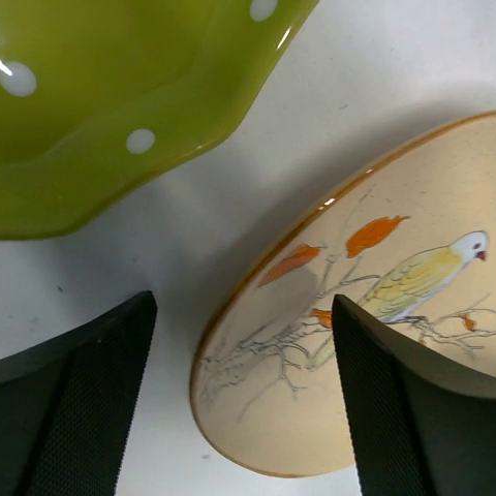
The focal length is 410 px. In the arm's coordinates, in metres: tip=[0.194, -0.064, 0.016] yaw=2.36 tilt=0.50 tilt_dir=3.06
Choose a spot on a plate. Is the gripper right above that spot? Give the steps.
Plate: pixel (424, 280)
Where the gripper would land: (240, 298)
Error right in the picture: about 0.090 m
Error up in the picture: about -0.017 m (measured in the arm's xy plane; from this camera angle, the point appears above the landing spot)
Picture right, in the arm's axes = (cos(yaw), sin(yaw)) = (cos(2.36), sin(2.36)) = (-0.710, 0.704)
Picture up, in the arm's axes = (-sin(yaw), cos(yaw)) = (-0.704, -0.710)
Move = error right * picture right + error up * picture up = 0.090 * (-0.710, 0.704) + (-0.017) * (-0.704, -0.710) = (-0.052, 0.075) m
Target = tip + move = (0.194, -0.064) + (-0.052, 0.075) = (0.142, 0.011) m
Distance to move = sqrt((-0.052)^2 + 0.075^2) = 0.091 m
Lined up (within 0.02 m)? 0.091 >= 0.02, so no
